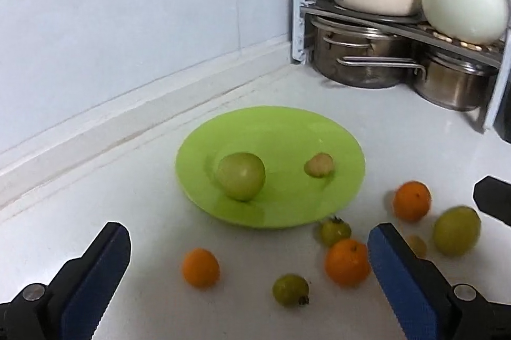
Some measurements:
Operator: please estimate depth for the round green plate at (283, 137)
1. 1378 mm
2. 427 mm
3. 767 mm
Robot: 2. 427 mm
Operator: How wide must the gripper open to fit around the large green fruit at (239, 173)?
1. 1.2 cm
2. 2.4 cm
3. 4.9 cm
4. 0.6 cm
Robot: 3. 4.9 cm
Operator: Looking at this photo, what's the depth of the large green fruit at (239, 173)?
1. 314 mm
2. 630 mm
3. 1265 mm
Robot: 1. 314 mm
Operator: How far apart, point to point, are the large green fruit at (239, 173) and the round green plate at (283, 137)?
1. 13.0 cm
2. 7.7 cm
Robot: 1. 13.0 cm
